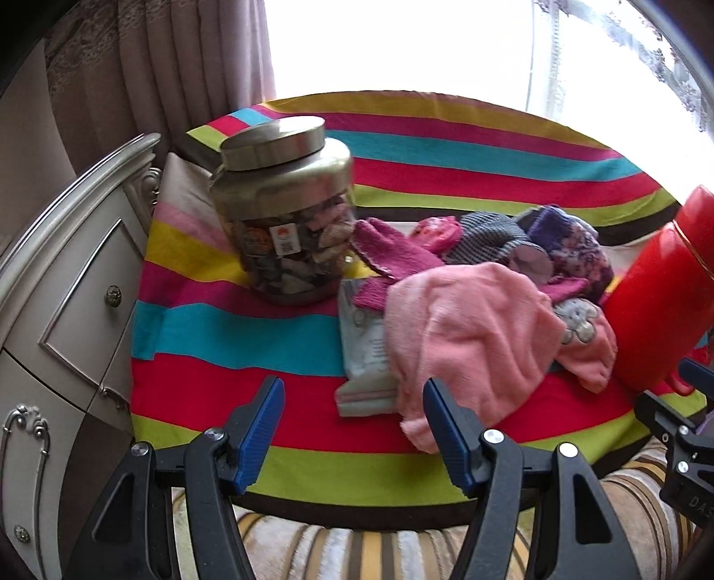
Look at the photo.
> Along the viewing direction, how far away is the jar, in cm? Digits only. If it isn't there, say 'skip'.
21.2
> Camera-to-surface at [522, 229] range, in cm? Digits only.
28.3
> Checking: how far is the striped cloth at [446, 147] from the surface at [550, 369], in cm? Digits only. If it isn't there, say 'skip'.
42.2
> Give me the range from the camera to the surface at [482, 361]. Answer in cm. Digits only.
16.6
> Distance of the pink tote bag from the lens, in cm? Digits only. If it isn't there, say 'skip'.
skip
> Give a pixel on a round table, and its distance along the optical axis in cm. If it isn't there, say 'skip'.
skip
